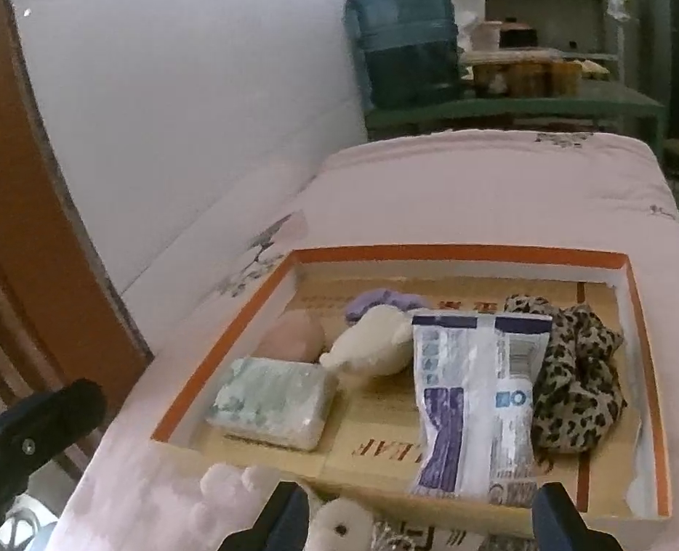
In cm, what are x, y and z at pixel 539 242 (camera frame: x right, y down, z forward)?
(18.8, -3.7, 40.0)

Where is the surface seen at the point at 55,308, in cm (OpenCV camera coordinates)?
(-23.4, 1.2, 31.5)

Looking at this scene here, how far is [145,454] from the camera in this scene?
0.965 ft

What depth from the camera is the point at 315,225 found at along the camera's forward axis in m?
0.551

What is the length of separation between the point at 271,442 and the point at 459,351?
127 mm

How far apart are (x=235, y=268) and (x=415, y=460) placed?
1.158 feet

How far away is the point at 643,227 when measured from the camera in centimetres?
39.1

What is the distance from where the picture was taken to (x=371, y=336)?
25.8 cm

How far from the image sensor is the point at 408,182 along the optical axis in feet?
1.983

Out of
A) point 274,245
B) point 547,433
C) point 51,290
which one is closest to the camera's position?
point 547,433

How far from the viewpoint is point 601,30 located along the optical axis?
5.944ft

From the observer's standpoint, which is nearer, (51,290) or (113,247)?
(51,290)

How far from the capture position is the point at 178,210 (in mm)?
473

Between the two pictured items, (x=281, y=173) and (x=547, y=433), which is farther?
(x=281, y=173)

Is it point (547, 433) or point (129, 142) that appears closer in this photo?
point (547, 433)

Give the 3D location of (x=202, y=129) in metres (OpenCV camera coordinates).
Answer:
(-0.172, -0.184, 0.518)

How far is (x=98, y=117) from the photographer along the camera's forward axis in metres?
0.358

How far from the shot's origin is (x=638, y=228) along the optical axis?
392 mm

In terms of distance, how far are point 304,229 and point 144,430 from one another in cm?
30.9

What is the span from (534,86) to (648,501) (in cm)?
113.9

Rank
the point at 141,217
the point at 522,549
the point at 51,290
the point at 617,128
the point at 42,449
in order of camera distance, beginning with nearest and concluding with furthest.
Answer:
1. the point at 42,449
2. the point at 522,549
3. the point at 51,290
4. the point at 141,217
5. the point at 617,128

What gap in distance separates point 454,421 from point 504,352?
4.4 centimetres

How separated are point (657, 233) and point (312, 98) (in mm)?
674
